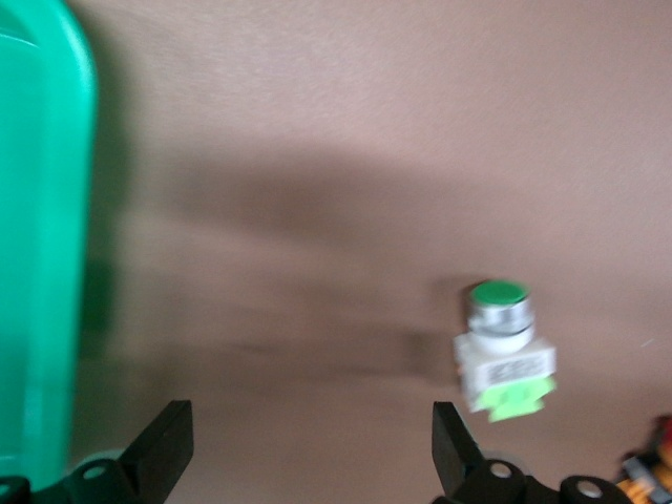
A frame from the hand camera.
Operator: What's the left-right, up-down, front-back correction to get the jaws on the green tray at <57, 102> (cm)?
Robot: Left by 8.3 centimeters, up by 11.5 centimeters, back by 2.2 centimeters
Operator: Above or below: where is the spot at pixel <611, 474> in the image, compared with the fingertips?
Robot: Below
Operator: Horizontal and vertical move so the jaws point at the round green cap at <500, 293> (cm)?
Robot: Right by 8.6 centimeters, up by 4.2 centimeters
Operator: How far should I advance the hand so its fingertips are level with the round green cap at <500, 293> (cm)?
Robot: Approximately 3.0 centimeters
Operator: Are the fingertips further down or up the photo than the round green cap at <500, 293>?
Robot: Down
